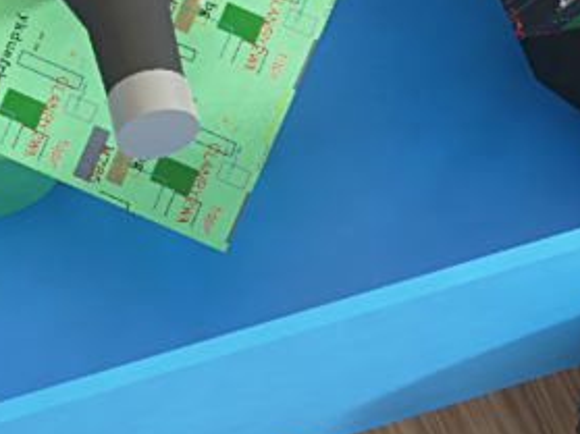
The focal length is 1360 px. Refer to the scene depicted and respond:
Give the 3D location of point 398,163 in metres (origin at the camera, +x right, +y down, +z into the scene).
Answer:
(0.052, -0.026, 0.665)

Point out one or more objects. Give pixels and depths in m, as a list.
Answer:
- book [32,65]: 0.551 m

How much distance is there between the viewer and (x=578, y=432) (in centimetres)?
61.8

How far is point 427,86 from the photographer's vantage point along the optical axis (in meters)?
0.679

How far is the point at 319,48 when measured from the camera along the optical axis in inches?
26.94

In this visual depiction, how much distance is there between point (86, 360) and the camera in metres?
0.628

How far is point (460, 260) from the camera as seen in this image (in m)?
0.649

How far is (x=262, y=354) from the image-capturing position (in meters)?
0.423

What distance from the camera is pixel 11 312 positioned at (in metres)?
0.634

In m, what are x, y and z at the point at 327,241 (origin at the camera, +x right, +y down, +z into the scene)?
(0.018, 0.012, 0.650)

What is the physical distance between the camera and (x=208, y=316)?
63.7cm
